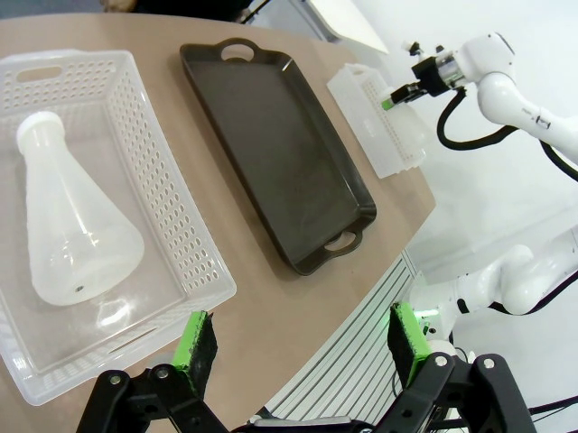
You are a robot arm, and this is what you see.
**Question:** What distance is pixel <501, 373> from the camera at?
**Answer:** 7.8 centimeters.

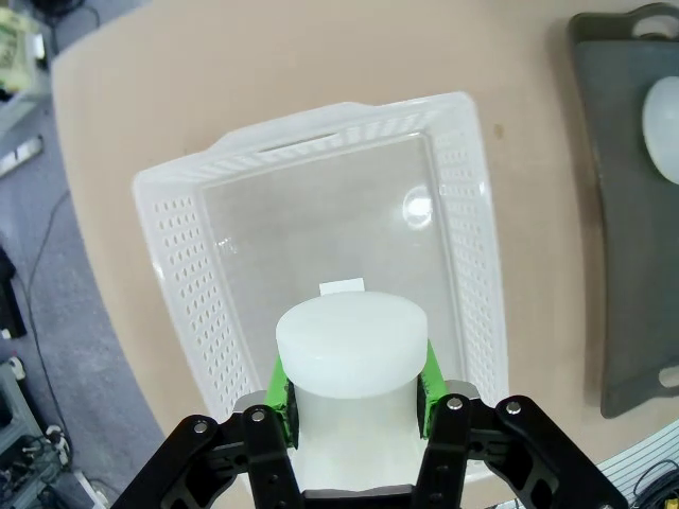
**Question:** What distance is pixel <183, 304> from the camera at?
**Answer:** 24.5 centimeters.

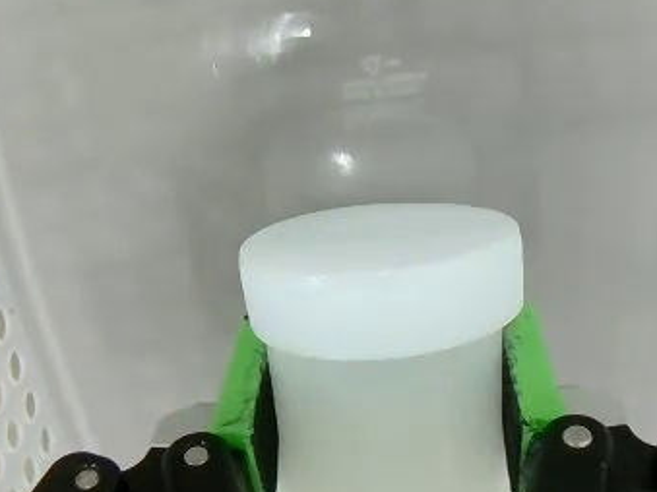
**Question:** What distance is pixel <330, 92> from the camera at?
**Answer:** 14.6 centimeters.

